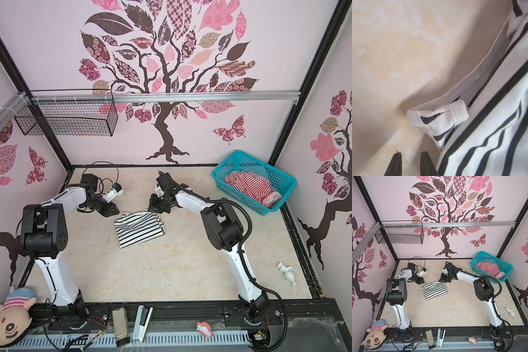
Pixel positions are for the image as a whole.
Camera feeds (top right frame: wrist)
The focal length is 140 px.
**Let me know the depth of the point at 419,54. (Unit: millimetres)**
128

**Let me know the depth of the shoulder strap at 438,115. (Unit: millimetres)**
113

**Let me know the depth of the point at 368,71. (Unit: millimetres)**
109

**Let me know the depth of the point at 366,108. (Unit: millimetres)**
109

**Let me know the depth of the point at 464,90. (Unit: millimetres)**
147

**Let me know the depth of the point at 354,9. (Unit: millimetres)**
104

